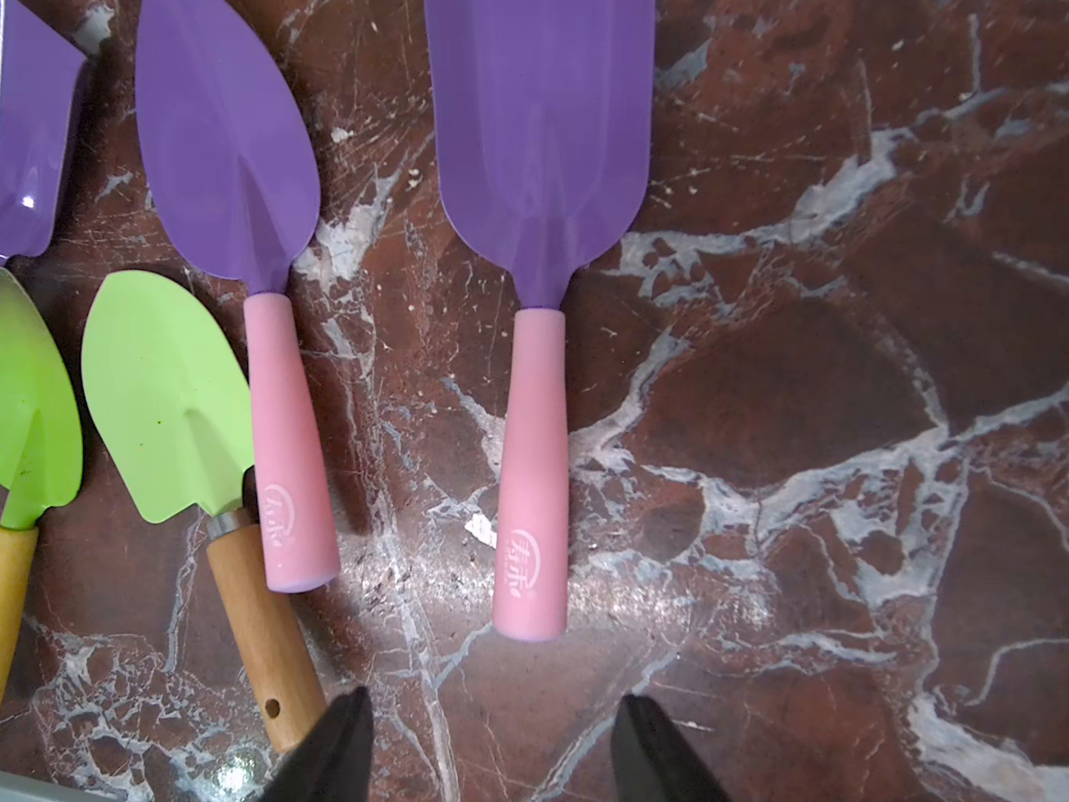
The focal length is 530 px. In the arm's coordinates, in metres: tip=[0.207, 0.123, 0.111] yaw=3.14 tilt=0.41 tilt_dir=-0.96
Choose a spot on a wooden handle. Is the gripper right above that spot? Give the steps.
Wooden handle: pixel (274, 652)
Where the gripper would land: (552, 551)
Error right in the image ≈ -0.106 m
Error up in the image ≈ -0.048 m
Image right, in the arm's axes = (cos(yaw), sin(yaw)) = (cos(3.14), sin(3.14)) = (-1.000, 0.002)
Image up, in the arm's axes = (-sin(yaw), cos(yaw)) = (-0.002, -1.000)
Move = error right × image right + error up × image up = -0.106 × (-1.000, 0.002) + (-0.048) × (-0.002, -1.000) = (0.106, 0.048) m
Goal = tip + move = (0.207, 0.123) + (0.106, 0.048) = (0.313, 0.171) m
Distance to move = √(0.106² + 0.048²) = 0.116 m
Lined up (within 0.02 m)? 0.116 ≥ 0.02, so no
